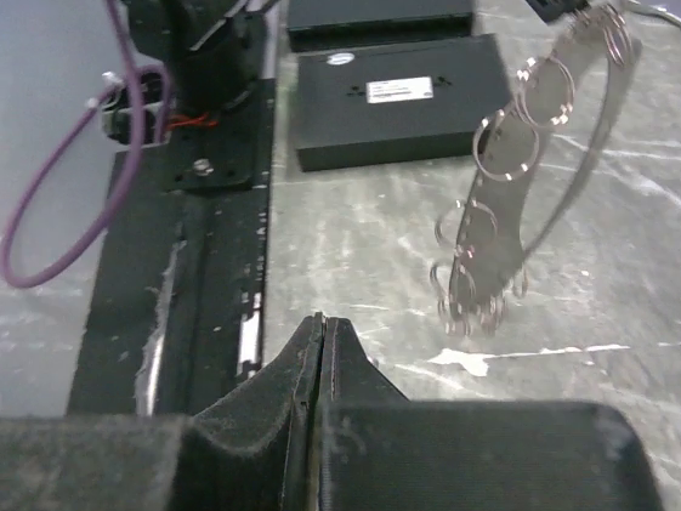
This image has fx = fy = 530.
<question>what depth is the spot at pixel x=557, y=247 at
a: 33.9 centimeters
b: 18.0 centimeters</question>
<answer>a: 33.9 centimeters</answer>
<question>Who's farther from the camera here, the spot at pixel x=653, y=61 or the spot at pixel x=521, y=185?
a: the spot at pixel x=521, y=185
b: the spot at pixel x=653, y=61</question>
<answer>b: the spot at pixel x=653, y=61</answer>
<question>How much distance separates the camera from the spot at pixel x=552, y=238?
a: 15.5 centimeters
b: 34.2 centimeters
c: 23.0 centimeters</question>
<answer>b: 34.2 centimeters</answer>
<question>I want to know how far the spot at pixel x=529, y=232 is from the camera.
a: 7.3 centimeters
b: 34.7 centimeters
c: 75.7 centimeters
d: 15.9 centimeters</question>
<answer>b: 34.7 centimeters</answer>
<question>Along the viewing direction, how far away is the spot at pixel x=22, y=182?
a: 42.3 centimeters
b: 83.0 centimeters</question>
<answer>a: 42.3 centimeters</answer>
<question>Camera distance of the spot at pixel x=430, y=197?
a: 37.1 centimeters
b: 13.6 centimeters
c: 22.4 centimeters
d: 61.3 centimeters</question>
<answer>a: 37.1 centimeters</answer>
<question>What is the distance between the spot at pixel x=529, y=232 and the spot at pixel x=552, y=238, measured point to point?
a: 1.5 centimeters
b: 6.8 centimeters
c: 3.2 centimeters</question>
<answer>a: 1.5 centimeters</answer>
